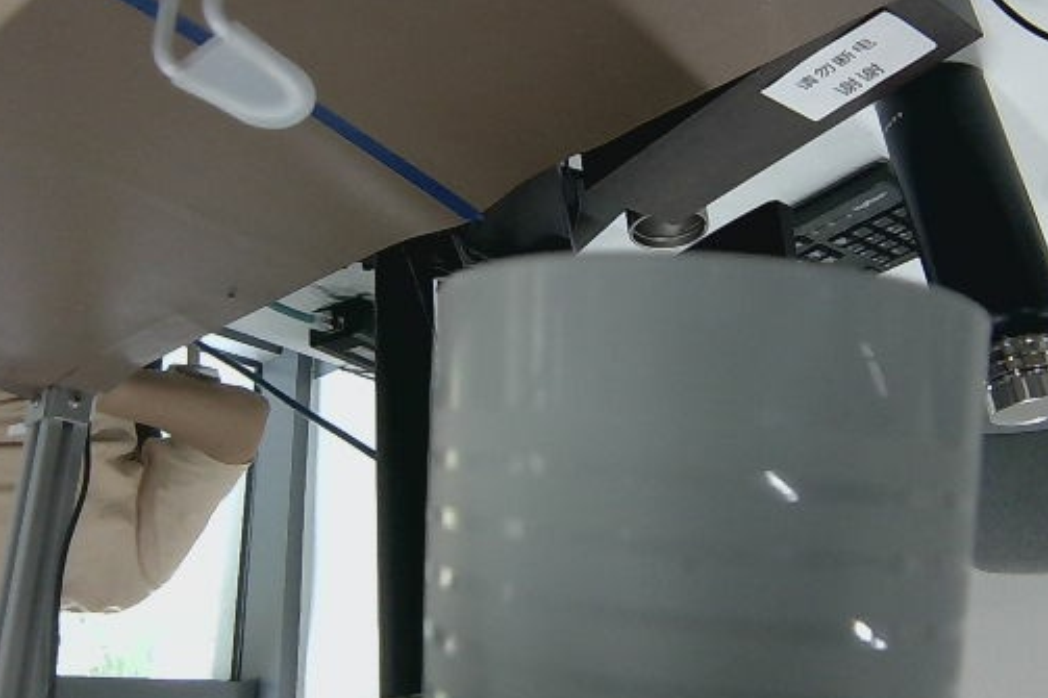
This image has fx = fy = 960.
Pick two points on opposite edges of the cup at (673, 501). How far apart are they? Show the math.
Physical size ≈ 7.2 cm
Edge pixels: (430, 501), (974, 501)
Apparent size = 974 - 430 = 544 px
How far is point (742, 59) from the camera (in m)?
0.443
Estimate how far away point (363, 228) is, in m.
0.540
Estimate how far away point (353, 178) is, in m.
0.499
